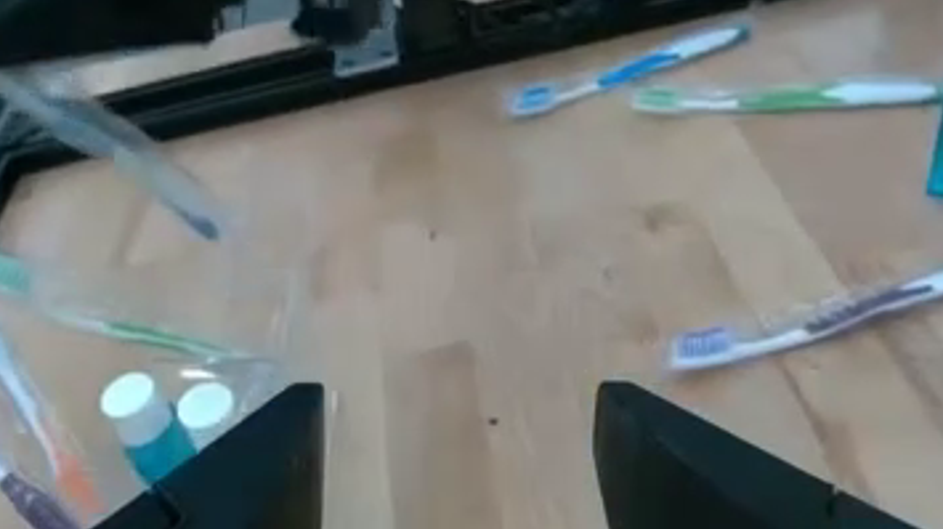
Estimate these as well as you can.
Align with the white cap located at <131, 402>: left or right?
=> left
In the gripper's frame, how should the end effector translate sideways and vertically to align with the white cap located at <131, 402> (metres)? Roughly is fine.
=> left 0.11, down 0.11
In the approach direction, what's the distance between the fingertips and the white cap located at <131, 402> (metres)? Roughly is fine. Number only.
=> 0.20
